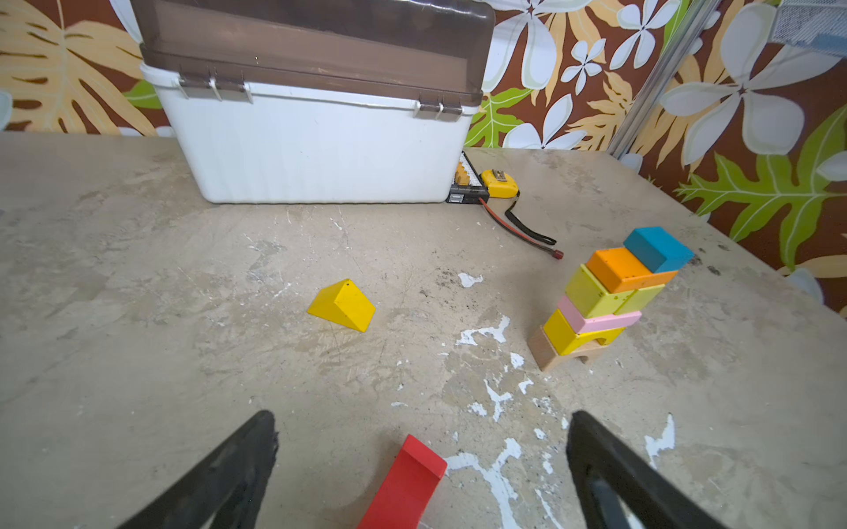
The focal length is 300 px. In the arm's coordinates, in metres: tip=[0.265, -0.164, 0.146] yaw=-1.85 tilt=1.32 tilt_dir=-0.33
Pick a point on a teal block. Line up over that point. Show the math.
Teal block: at (657, 247)
Where the gripper would land: (379, 520)
Offset right in the picture ≈ 0.171 m
Offset up in the picture ≈ 0.123 m
Picture right, in the arm's axes = (cos(yaw), sin(yaw)) = (cos(-1.85), sin(-1.85)) = (-0.276, -0.961)
Picture up, in the arm's axes = (-sin(yaw), cos(yaw)) = (0.961, -0.276)
Move = offset right · picture right + offset up · picture up = 0.171 · (-0.276, -0.961) + 0.123 · (0.961, -0.276) = (0.071, -0.198) m
Goal = tip + move = (0.265, -0.164) + (0.071, -0.198) = (0.336, -0.362) m
Length of the move = √(0.071² + (-0.198)²) = 0.210 m
Lined up before moving (within 0.02 m)? 0.210 ≥ 0.02, so no
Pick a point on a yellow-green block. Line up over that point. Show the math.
Yellow-green block: at (591, 291)
Where the gripper would land: (379, 520)
Offset right in the picture ≈ 0.139 m
Offset up in the picture ≈ 0.114 m
Picture right, in the arm's axes = (cos(yaw), sin(yaw)) = (cos(-1.85), sin(-1.85)) = (-0.276, -0.961)
Picture up, in the arm's axes = (-sin(yaw), cos(yaw)) = (0.961, -0.276)
Move = offset right · picture right + offset up · picture up = 0.139 · (-0.276, -0.961) + 0.114 · (0.961, -0.276) = (0.071, -0.165) m
Goal = tip + move = (0.265, -0.164) + (0.071, -0.165) = (0.336, -0.329) m
Length of the move = √(0.071² + (-0.165)²) = 0.180 m
Lined up before moving (within 0.02 m)? 0.180 ≥ 0.02, so no
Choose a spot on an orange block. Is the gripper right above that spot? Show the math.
Orange block: at (623, 270)
Where the gripper would land: (379, 520)
Offset right in the picture ≈ 0.149 m
Offset up in the picture ≈ 0.113 m
Picture right, in the arm's axes = (cos(yaw), sin(yaw)) = (cos(-1.85), sin(-1.85)) = (-0.276, -0.961)
Picture up, in the arm's axes = (-sin(yaw), cos(yaw)) = (0.961, -0.276)
Move = offset right · picture right + offset up · picture up = 0.149 · (-0.276, -0.961) + 0.113 · (0.961, -0.276) = (0.067, -0.174) m
Goal = tip + move = (0.265, -0.164) + (0.067, -0.174) = (0.332, -0.338) m
Length of the move = √(0.067² + (-0.174)²) = 0.186 m
Lined up (within 0.02 m)? 0.186 ≥ 0.02, so no
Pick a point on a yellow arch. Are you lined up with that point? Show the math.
Yellow arch: at (566, 336)
Where the gripper would land: (379, 520)
Offset right in the picture ≈ 0.142 m
Offset up in the picture ≈ 0.109 m
Picture right, in the arm's axes = (cos(yaw), sin(yaw)) = (cos(-1.85), sin(-1.85)) = (-0.276, -0.961)
Picture up, in the arm's axes = (-sin(yaw), cos(yaw)) = (0.961, -0.276)
Move = offset right · picture right + offset up · picture up = 0.142 · (-0.276, -0.961) + 0.109 · (0.961, -0.276) = (0.066, -0.167) m
Goal = tip + move = (0.265, -0.164) + (0.066, -0.167) = (0.331, -0.331) m
Length of the move = √(0.066² + (-0.167)²) = 0.180 m
Lined up (within 0.02 m)? 0.180 ≥ 0.02, so no
